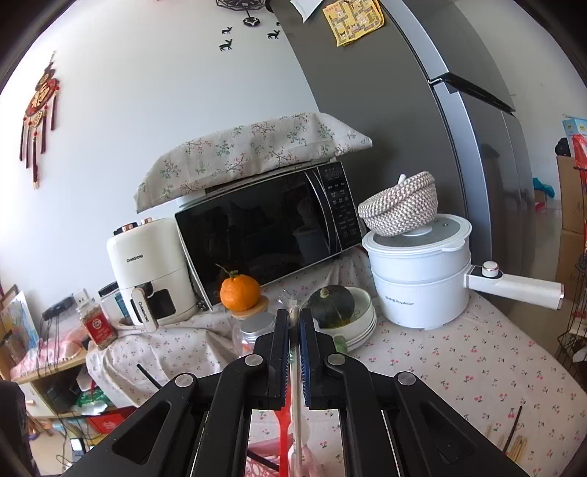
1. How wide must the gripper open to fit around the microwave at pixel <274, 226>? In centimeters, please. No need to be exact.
Something like 25 cm.
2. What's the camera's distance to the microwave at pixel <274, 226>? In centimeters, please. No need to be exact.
Somewhere near 54 cm.
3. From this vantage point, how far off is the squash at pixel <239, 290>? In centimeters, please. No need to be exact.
The depth is 42 cm.
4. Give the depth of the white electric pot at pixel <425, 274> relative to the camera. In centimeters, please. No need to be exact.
Approximately 33 cm.
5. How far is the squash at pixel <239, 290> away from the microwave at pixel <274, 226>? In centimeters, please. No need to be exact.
I'd say 19 cm.
